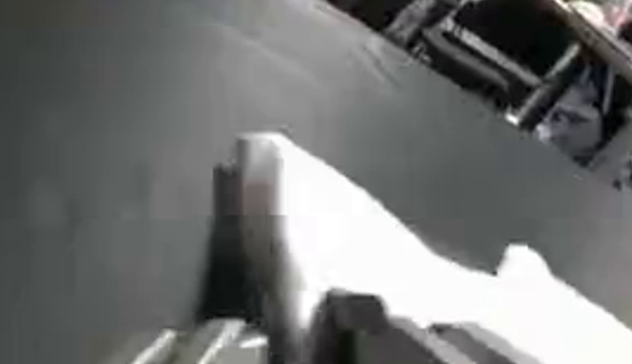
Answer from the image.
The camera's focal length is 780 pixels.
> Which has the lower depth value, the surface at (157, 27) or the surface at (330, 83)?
The surface at (157, 27).
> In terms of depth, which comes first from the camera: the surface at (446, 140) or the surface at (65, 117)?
The surface at (65, 117).
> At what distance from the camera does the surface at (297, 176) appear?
270 millimetres.
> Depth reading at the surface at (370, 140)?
423 millimetres.
